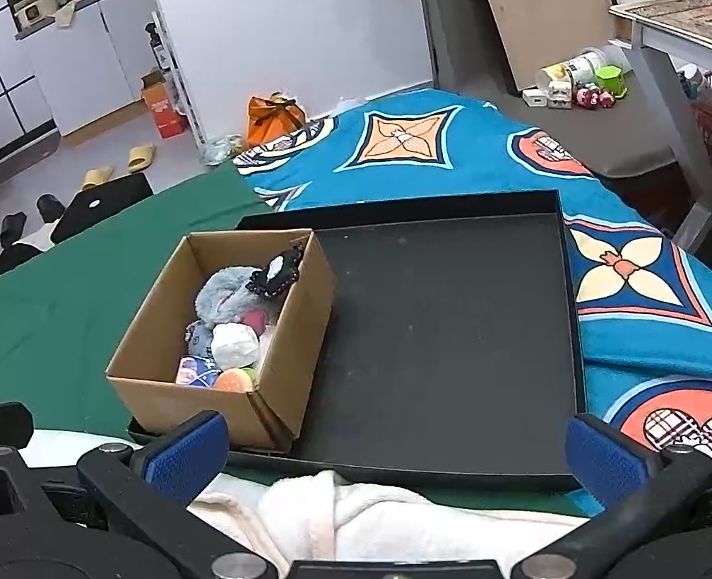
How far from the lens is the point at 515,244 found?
1.848 feet

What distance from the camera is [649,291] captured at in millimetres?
475

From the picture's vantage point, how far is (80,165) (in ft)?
7.81

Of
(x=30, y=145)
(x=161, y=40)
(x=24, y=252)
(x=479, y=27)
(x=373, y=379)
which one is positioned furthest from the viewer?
(x=30, y=145)

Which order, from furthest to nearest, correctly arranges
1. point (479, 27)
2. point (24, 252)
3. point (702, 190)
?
1. point (24, 252)
2. point (479, 27)
3. point (702, 190)

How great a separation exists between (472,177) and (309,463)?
456 millimetres

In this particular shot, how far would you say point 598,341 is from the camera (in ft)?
1.47

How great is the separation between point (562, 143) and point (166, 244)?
628mm

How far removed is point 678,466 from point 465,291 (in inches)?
18.27

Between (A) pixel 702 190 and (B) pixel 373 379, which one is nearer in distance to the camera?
(B) pixel 373 379

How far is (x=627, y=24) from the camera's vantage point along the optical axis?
0.48m

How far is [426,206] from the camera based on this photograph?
0.62m

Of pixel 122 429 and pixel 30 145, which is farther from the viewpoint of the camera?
pixel 30 145

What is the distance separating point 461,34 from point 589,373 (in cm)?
75.5

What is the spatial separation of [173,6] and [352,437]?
1585 mm

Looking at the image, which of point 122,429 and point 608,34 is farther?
point 608,34

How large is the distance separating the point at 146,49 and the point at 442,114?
2.32 metres

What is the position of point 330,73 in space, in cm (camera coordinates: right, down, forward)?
(-10.2, -77.6, 179.0)

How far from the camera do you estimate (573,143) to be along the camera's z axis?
29.45 inches

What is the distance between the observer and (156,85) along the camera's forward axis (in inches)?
85.10

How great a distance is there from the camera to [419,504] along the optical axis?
0.36 meters

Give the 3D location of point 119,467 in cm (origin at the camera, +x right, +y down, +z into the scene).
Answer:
(-4.2, 3.1, 8.2)

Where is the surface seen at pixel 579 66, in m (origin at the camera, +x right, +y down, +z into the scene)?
(0.424, -0.432, 0.883)
